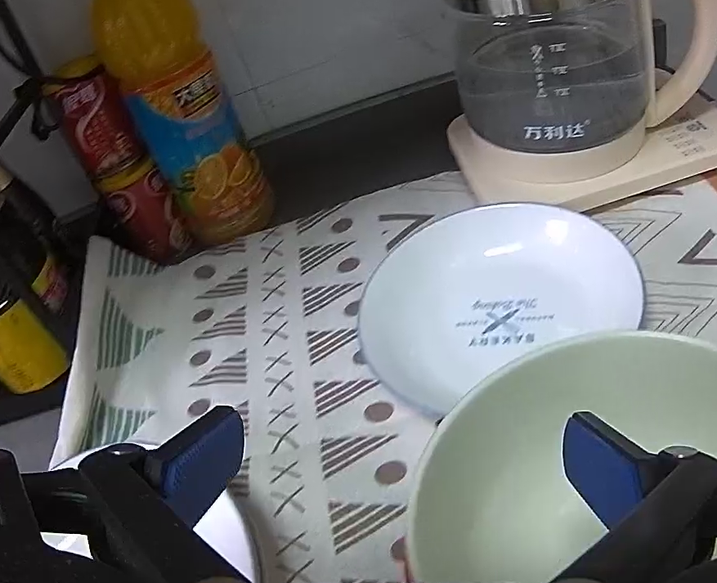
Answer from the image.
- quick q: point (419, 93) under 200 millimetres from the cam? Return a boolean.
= false
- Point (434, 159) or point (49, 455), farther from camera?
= point (434, 159)
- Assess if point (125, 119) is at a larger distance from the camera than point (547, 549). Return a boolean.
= true
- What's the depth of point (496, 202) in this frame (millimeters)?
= 427
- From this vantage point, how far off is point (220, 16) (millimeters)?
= 474
